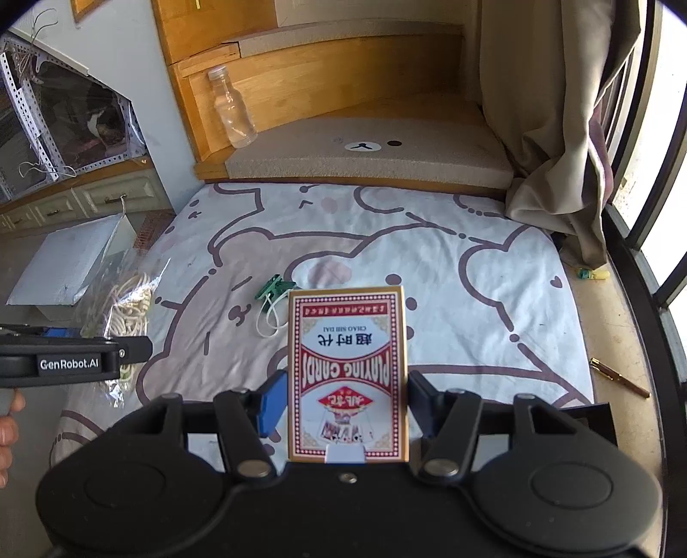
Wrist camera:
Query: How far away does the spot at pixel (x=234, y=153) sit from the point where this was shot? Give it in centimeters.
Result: Roughly 57.1 centimeters from the viewpoint.
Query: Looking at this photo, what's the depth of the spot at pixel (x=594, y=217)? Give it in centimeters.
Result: It's about 41.0 centimeters away.
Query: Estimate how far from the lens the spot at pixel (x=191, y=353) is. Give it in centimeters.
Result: I'd estimate 36.1 centimeters.
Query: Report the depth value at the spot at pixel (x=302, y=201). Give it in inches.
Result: It's about 21.3 inches away.
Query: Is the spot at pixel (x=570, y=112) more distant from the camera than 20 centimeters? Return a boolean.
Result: true
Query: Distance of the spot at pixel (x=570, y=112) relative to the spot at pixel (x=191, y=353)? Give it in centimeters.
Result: Close to 62.7 centimeters.
